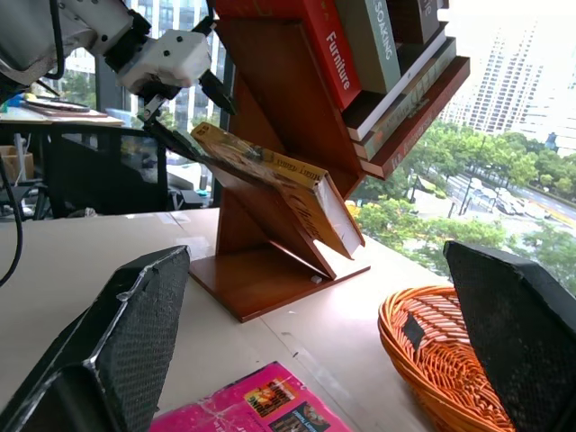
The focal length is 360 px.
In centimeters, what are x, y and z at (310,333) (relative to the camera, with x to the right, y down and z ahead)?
(3.4, 14.2, 42.7)

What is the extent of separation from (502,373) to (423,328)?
36.0 cm

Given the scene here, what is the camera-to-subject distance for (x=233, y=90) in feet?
1.646

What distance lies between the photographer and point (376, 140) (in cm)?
44.5

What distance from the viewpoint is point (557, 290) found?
0.218ft

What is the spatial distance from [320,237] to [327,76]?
197 mm

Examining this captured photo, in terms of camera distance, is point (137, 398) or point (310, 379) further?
point (310, 379)

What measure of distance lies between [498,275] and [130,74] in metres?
0.347

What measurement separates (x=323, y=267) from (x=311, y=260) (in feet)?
0.080

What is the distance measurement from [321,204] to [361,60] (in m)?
0.167

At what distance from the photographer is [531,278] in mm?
69

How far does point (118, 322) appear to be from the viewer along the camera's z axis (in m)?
0.064

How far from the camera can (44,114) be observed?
52.65 inches

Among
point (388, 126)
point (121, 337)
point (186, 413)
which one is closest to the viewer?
point (121, 337)

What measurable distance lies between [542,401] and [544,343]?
11 millimetres

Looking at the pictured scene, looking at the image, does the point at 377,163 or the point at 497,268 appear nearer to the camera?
the point at 497,268

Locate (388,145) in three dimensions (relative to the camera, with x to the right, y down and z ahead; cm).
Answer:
(13.5, -9.0, 45.2)

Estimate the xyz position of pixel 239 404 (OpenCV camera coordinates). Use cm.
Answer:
(-3.6, 15.8, 29.5)

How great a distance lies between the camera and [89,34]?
317 mm

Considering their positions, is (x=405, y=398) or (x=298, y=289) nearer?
(x=405, y=398)

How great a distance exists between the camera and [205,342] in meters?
0.399

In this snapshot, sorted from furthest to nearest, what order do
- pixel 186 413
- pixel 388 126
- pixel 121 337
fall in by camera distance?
pixel 388 126 > pixel 186 413 > pixel 121 337

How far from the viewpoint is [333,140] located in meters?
0.464
